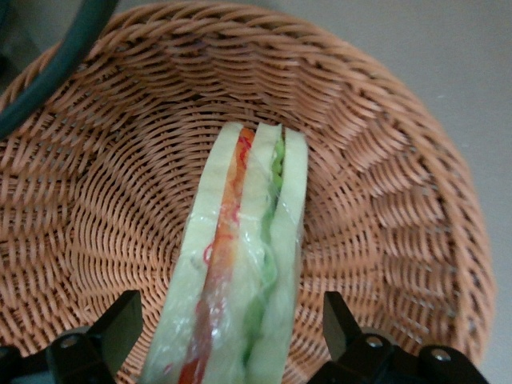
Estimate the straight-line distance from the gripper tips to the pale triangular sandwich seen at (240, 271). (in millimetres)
approx 50 mm
